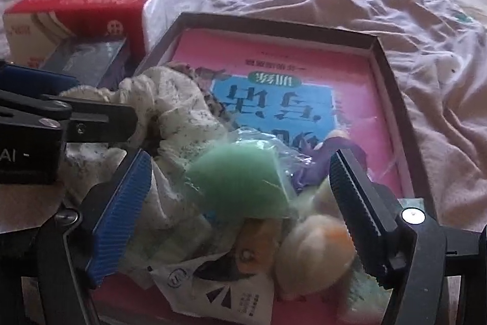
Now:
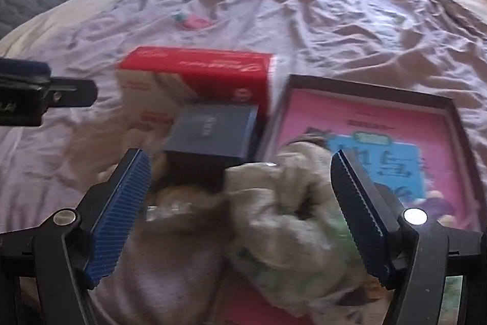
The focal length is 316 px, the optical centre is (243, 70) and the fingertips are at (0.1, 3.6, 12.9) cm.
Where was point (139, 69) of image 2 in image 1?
[21, 12]
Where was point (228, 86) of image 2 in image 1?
[102, 21]
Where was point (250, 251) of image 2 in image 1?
[71, 192]
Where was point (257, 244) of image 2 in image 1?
[73, 181]
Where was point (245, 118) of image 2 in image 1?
[111, 50]
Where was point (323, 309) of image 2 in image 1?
[174, 281]
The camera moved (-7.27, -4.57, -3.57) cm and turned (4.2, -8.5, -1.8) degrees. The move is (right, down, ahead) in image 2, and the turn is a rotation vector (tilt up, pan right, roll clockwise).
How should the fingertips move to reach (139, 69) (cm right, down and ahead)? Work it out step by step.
Same point in image 1: (21, 12)
Lens distortion: too large to triangulate
Estimated depth ~ 33.7 cm
Right of the camera ~ -11.6 cm
Down from the camera ~ -0.1 cm
Offset = (right, down, depth) - fingertips = (-11.6, -0.1, 33.7) - (0.1, 3.6, 12.9) = (-11.7, -3.7, 20.8) cm
Would the fingertips close on that exact spot? no
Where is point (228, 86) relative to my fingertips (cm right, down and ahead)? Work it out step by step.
Same point in image 1: (102, 21)
Lens distortion: too large to triangulate
Estimated depth ~ 32.1 cm
Right of the camera = (x - centre x) * depth / focal length = (228 - 243) * 32.1 / 316 = -1.5 cm
Down from the camera = (y - centre y) * depth / focal length = (86 - 70) * 32.1 / 316 = 1.6 cm
Offset = (right, down, depth) - fingertips = (-1.5, 1.6, 32.1) - (0.1, 3.6, 12.9) = (-1.6, -2.0, 19.2) cm
Would the fingertips close on that exact spot? no
